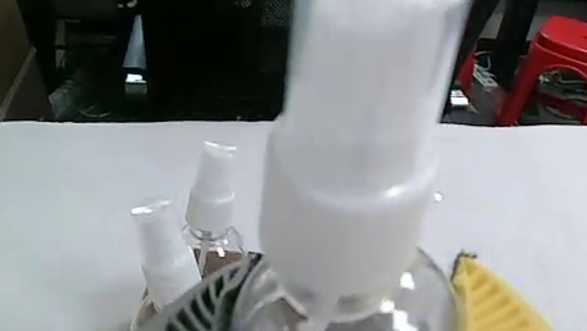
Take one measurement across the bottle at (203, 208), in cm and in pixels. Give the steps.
Physical size ≈ 2.1 cm
Edges: (186, 210), (234, 206)
Apparent size = √((234 − 186)² + (210 − 206)²) = 48 px
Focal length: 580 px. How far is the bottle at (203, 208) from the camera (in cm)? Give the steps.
Distance = focal length × physical size ÷ apparent size = 580 × 2.1 ÷ 48 = 25.4 cm
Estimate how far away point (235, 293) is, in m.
0.10
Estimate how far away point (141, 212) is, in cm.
21.3
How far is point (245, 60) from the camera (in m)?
0.70
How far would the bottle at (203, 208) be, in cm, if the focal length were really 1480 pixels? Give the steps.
Distance = focal length × physical size ÷ apparent size = 1480 × 2.1 ÷ 48 = 64.8 cm
